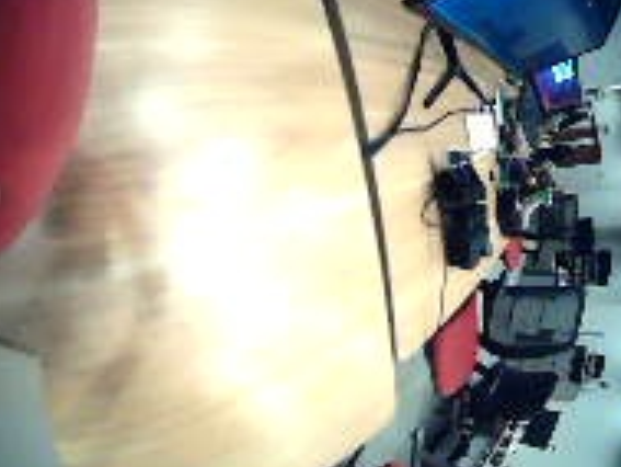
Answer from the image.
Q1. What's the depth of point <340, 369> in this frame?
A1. Roughly 25.8 centimeters

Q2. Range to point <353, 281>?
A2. Roughly 25.8 centimeters

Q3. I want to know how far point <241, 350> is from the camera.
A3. Roughly 19.6 centimeters

